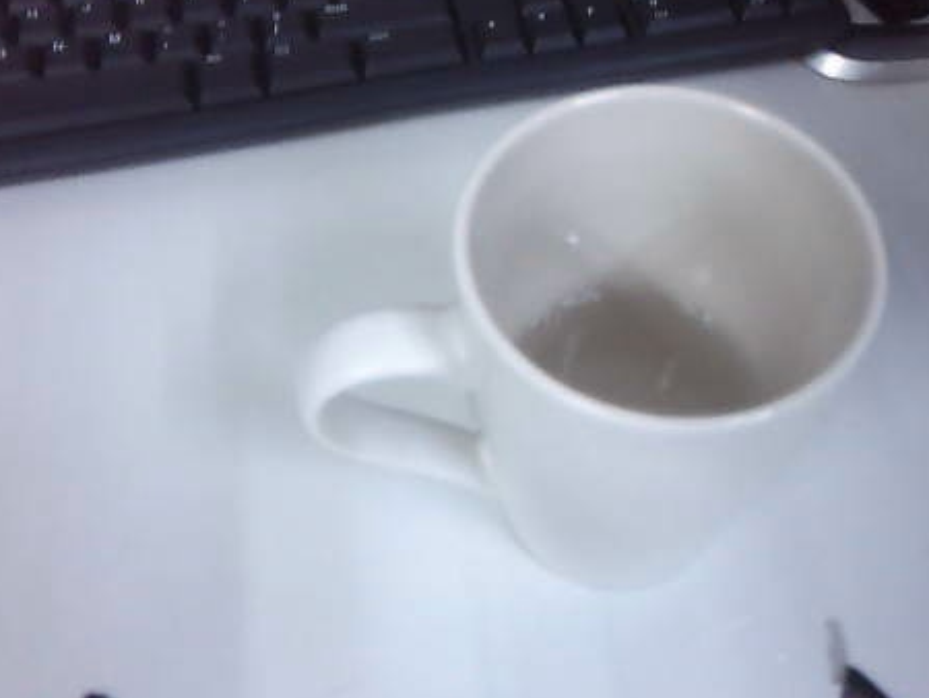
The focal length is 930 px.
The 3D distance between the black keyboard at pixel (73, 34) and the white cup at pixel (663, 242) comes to 24.4 centimetres.
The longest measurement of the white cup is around 11.4 centimetres.
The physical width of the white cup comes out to 7.9 centimetres.
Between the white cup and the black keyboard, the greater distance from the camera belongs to the black keyboard.
